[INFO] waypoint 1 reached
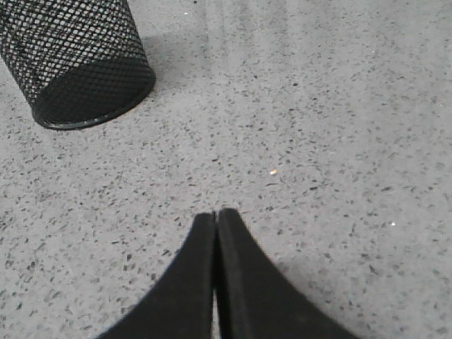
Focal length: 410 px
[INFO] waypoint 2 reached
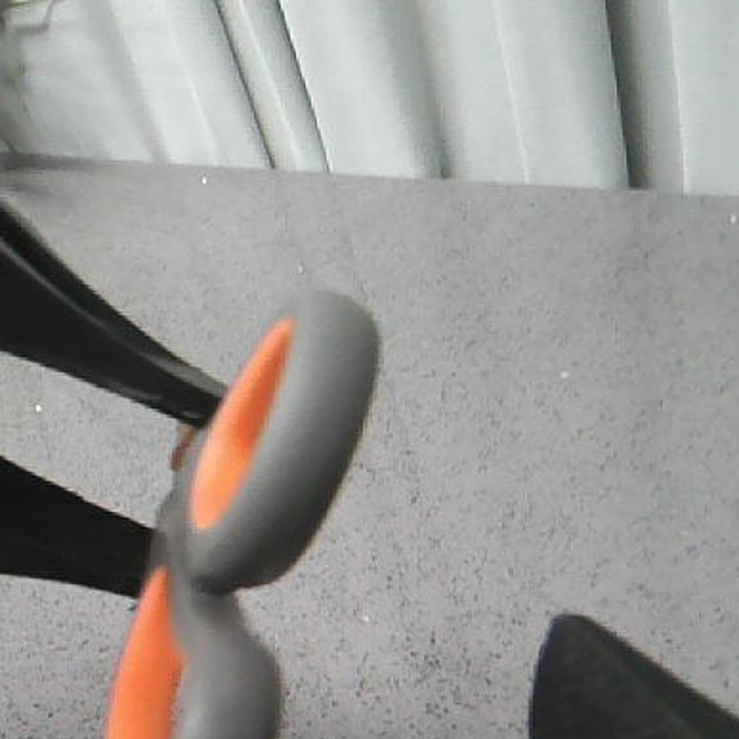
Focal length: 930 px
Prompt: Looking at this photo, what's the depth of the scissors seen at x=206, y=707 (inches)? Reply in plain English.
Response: Around 4.0 inches.

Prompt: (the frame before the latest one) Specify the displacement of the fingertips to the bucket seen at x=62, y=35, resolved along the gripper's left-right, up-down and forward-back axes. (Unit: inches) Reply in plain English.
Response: That's 3.2 inches to the left, 1.6 inches up and 5.0 inches forward.

